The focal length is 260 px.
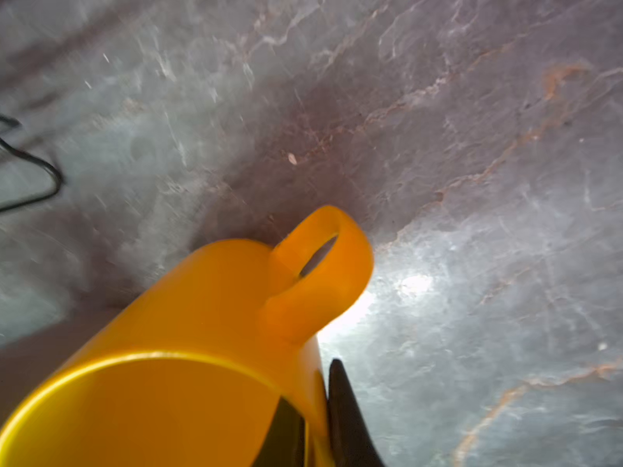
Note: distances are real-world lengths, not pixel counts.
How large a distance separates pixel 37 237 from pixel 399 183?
23.1cm

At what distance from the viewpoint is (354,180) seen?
0.140 m

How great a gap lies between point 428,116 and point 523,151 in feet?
0.160

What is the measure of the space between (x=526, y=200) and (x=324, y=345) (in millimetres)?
134

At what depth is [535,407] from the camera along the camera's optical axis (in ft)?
0.518

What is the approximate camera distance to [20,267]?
181mm

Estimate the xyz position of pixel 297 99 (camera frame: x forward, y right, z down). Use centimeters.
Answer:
(13.4, -0.7, -6.5)

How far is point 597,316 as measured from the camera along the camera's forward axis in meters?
0.140

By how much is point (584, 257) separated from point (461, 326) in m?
0.069

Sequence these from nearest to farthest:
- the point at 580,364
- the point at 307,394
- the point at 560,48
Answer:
the point at 307,394 < the point at 560,48 < the point at 580,364

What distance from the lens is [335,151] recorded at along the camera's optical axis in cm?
13.8

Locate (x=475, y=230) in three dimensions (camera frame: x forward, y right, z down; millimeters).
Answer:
(138, 87, -1)

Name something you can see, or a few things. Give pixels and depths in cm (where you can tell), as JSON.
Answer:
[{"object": "table", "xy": [510, 162], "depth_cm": 12.8}, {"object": "yellow mug", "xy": [186, 323]}]

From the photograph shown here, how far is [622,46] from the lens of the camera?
112 mm

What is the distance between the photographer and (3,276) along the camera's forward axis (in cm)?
18.5

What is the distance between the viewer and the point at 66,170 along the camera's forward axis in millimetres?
160

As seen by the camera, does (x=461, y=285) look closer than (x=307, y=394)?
No

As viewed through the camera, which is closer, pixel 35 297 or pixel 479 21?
pixel 479 21
